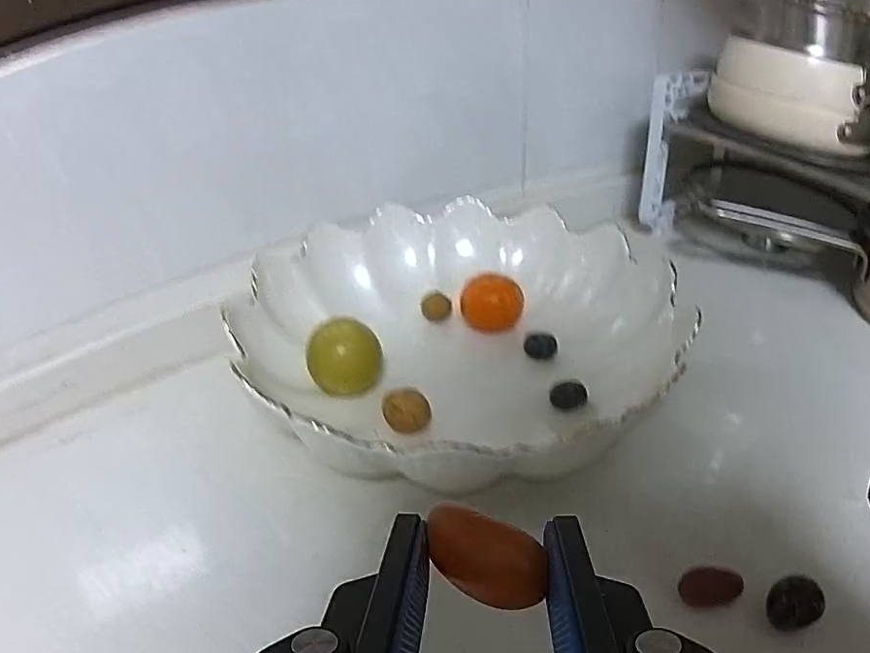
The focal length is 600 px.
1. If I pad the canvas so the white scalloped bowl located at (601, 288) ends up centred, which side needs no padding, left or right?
left
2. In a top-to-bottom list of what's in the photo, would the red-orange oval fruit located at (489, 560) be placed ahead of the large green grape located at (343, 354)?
no
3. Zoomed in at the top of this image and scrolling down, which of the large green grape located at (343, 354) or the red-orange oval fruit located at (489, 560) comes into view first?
the large green grape
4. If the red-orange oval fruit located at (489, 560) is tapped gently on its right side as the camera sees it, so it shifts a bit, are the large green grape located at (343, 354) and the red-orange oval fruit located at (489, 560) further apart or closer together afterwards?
closer together
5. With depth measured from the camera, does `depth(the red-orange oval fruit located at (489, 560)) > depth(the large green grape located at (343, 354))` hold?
no
